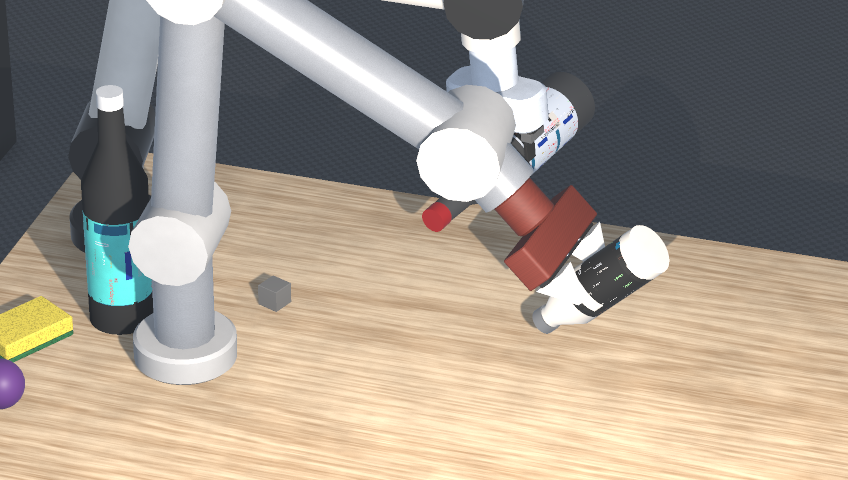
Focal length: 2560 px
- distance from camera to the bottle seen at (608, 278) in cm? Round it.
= 273
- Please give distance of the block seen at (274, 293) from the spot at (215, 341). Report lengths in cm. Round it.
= 13
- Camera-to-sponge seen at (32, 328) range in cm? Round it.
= 294
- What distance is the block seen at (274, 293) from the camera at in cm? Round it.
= 301
